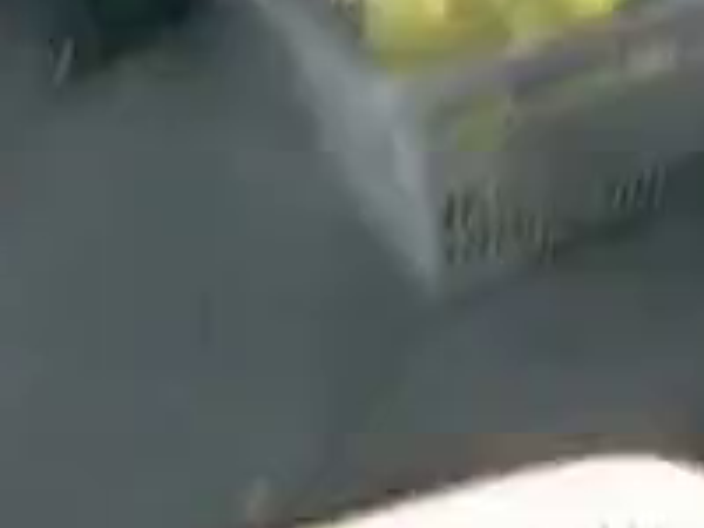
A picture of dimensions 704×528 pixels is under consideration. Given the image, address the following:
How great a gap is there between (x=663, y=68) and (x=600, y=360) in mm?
284

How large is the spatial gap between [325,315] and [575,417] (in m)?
0.288

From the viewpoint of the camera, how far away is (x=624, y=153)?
43.91 inches

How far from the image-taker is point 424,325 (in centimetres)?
107.9

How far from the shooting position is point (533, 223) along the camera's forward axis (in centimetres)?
110.4

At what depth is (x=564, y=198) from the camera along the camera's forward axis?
1.108 meters

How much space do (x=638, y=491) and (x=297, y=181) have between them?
0.839 metres

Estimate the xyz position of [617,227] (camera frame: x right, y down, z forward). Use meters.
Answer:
(0.271, -0.038, 1.164)

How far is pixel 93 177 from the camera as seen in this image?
4.699 feet

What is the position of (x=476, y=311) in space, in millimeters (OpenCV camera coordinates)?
(118, 44, 1086)

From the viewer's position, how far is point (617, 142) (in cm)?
110.3

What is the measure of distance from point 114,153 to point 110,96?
0.142m

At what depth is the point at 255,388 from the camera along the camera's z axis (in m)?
1.049

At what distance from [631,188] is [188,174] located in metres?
0.522

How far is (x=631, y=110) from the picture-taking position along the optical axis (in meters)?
1.084

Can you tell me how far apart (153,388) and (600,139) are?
1.511ft

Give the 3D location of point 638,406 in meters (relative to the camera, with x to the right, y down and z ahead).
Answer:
(0.235, 0.117, 0.931)

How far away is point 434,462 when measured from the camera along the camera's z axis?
920mm
